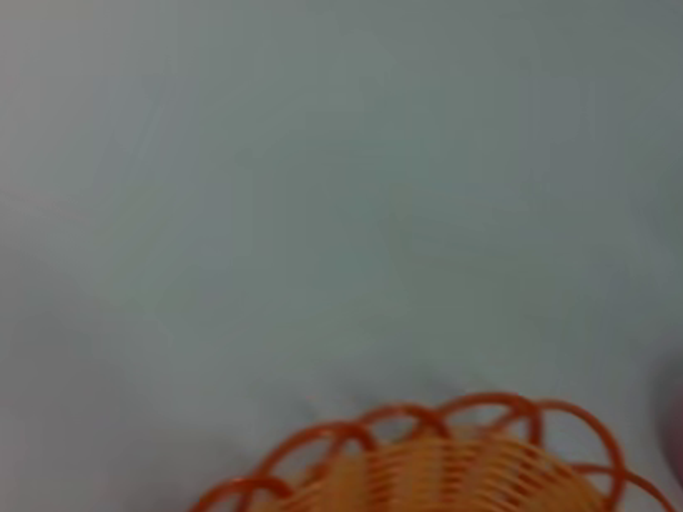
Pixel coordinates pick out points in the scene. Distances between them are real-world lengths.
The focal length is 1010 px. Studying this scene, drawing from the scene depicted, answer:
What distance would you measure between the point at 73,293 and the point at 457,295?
148mm

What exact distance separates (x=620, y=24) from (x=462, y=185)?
213 mm

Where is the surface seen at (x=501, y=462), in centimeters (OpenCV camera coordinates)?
(4.8, 6.2, 30.8)

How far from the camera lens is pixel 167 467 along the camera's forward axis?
28.8 centimetres

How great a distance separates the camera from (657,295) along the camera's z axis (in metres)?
0.44

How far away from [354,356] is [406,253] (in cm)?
6.0

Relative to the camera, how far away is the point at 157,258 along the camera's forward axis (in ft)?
1.09

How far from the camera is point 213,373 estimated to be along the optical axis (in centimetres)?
31.5

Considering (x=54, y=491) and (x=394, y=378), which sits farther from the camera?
(x=394, y=378)

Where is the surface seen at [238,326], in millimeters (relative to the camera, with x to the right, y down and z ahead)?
(-34, 23, 331)

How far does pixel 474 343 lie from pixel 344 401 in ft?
0.22

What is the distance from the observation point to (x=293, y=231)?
0.37 m

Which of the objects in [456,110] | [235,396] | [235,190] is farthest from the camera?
[456,110]

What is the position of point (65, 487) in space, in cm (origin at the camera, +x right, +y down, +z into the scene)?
(-7.4, 6.3, 27.1)

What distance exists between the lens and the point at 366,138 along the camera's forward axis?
42.2cm

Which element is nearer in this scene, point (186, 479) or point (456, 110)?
point (186, 479)

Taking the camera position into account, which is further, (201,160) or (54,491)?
(201,160)

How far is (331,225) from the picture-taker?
14.98 inches

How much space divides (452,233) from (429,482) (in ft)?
0.44

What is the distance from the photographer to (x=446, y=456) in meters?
0.30

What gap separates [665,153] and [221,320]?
0.28 m

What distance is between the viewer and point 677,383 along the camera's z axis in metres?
0.41

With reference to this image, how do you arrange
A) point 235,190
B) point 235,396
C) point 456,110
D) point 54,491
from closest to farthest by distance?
point 54,491 < point 235,396 < point 235,190 < point 456,110
